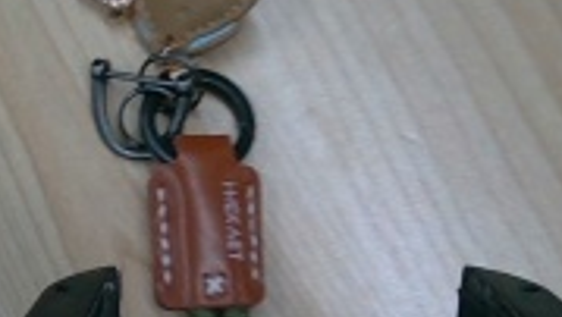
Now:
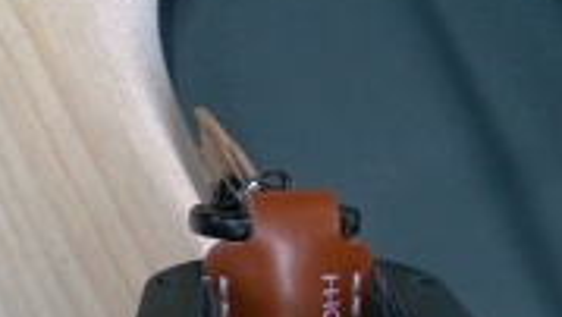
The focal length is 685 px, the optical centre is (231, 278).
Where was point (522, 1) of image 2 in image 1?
out of view
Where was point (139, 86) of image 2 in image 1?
out of view
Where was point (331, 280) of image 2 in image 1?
moved
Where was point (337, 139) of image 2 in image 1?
out of view
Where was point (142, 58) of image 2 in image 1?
out of view
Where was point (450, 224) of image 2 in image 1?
out of view
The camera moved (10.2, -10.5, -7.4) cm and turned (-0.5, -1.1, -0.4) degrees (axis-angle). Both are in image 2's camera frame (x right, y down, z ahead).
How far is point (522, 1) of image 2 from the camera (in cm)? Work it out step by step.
Same point in image 1: out of view, so can't triangulate
Depth by eye ≈ 25.0 cm
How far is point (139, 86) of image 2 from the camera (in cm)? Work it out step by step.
Same point in image 1: out of view, so can't triangulate
Depth by eye ≈ 24.9 cm
